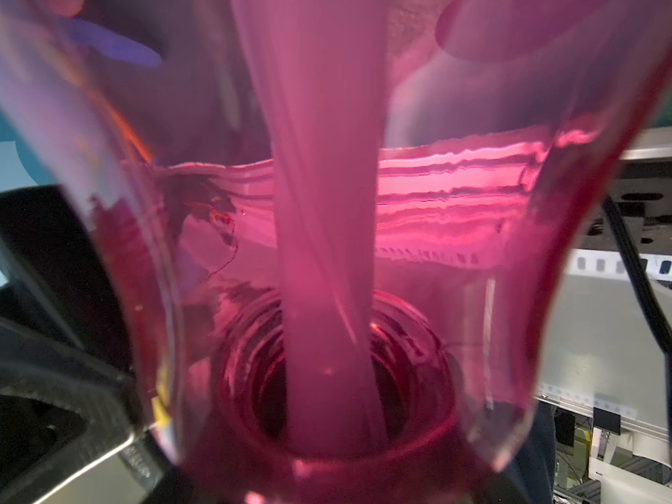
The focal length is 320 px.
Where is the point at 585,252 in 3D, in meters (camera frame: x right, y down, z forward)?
(0.179, -0.001, 0.247)

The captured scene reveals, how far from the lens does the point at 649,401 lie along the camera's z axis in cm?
41.5

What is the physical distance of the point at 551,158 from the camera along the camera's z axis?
0.193 m

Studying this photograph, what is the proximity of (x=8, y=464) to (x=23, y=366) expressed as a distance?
0.149 ft

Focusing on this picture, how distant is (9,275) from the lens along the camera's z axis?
0.344 ft

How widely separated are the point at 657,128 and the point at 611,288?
14.4 centimetres

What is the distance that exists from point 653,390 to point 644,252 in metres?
0.266

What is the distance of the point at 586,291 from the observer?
0.288 m

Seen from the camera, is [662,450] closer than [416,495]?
No

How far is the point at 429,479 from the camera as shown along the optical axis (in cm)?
6.4

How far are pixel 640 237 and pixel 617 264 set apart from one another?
0.038 metres

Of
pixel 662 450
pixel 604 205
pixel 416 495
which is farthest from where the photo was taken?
pixel 662 450

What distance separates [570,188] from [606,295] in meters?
0.129

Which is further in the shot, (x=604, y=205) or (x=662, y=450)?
(x=662, y=450)

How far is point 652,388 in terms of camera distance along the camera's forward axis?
389 mm

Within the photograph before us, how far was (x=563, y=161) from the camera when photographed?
0.628 ft

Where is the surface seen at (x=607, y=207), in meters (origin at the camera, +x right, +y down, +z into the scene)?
(0.161, -0.025, 0.203)

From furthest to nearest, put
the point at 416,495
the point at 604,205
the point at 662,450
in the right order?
the point at 662,450 → the point at 604,205 → the point at 416,495

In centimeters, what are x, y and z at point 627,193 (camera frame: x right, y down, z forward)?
(16.1, -3.1, 18.9)

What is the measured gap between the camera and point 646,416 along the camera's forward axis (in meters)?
0.451

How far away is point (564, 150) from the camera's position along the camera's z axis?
188 mm

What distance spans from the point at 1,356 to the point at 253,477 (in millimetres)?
80

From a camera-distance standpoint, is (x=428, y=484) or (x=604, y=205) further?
(x=604, y=205)
